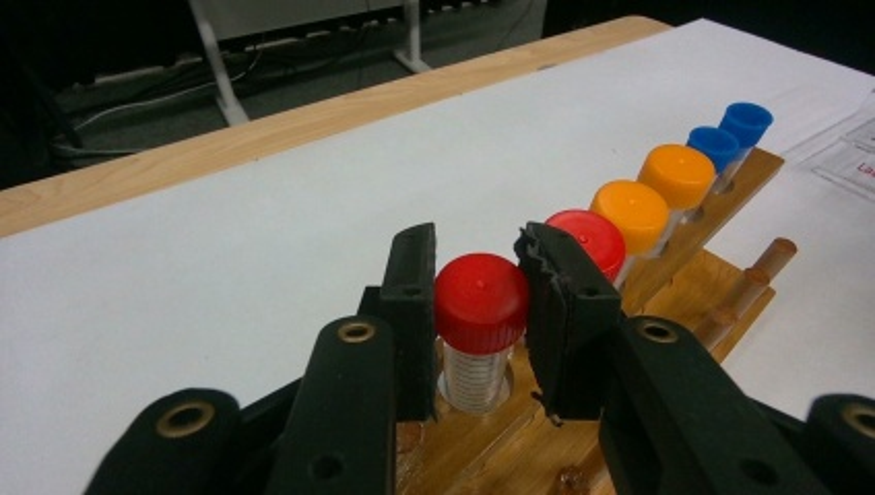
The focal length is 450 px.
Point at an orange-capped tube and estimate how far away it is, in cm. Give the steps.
Location: (675, 172)
Edges: (639, 175), (683, 209)
Size in the image = √((683 − 639)² + (209 − 175)²) = 56 px
Physical size ≈ 1.7 cm
Distance from the camera = focal length × physical size / size in the image = 450 × 1.7 / 56 = 13.7 cm
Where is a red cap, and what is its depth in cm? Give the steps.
Location: (481, 287)
Edges: (481, 254), (481, 353)
Size in the image = 353 − 254 = 99 px
Physical size ≈ 2.1 cm
Distance from the camera = focal length × physical size / size in the image = 450 × 2.1 / 99 = 9.5 cm
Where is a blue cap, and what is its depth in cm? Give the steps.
Location: (748, 118)
Edges: (730, 105), (760, 136)
Size in the image = √((760 − 730)² + (136 − 105)²) = 43 px
Physical size ≈ 1.6 cm
Distance from the camera = focal length × physical size / size in the image = 450 × 1.6 / 43 = 16.7 cm
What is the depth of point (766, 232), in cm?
30.4
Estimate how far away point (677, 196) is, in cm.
13.9
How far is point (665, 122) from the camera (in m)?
0.40
